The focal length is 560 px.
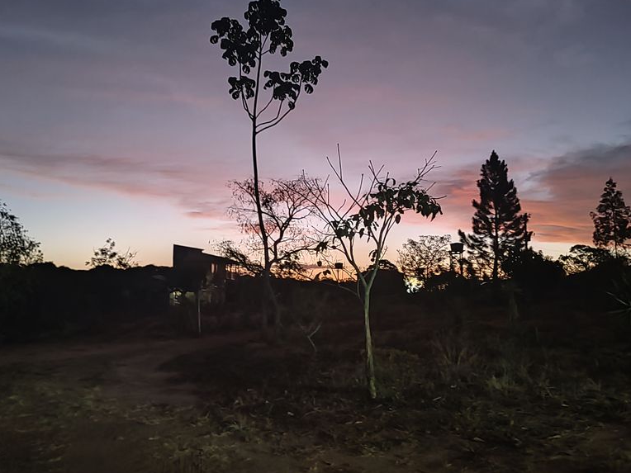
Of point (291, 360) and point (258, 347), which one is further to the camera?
point (258, 347)

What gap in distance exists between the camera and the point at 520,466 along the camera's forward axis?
5.88m

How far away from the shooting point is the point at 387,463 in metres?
6.19

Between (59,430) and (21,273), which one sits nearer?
(59,430)

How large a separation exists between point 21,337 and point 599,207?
36.2m

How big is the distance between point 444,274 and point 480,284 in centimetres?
179

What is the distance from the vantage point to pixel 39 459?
6421 mm

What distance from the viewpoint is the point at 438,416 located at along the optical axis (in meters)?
8.03

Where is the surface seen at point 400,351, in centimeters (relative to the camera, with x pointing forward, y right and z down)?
(1333, 198, 268)

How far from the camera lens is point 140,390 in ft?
36.8

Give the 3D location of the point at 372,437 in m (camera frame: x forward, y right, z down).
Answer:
(7.21, 0.71, 2.54)

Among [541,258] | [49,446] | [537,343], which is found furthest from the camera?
[541,258]

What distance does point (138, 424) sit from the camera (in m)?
8.26

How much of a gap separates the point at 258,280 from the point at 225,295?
9.06 feet

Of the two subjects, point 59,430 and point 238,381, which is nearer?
point 59,430

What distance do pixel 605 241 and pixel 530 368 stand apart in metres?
32.2

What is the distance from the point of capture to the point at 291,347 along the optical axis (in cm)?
1551

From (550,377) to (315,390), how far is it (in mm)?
4068

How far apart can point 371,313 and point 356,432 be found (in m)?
16.1

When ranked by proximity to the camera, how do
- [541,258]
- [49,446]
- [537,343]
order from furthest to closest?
[541,258] > [537,343] > [49,446]

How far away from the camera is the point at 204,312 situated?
2585 centimetres

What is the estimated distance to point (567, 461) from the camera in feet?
19.6

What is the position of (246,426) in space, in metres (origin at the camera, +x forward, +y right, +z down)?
(7.95, -0.98, 2.69)
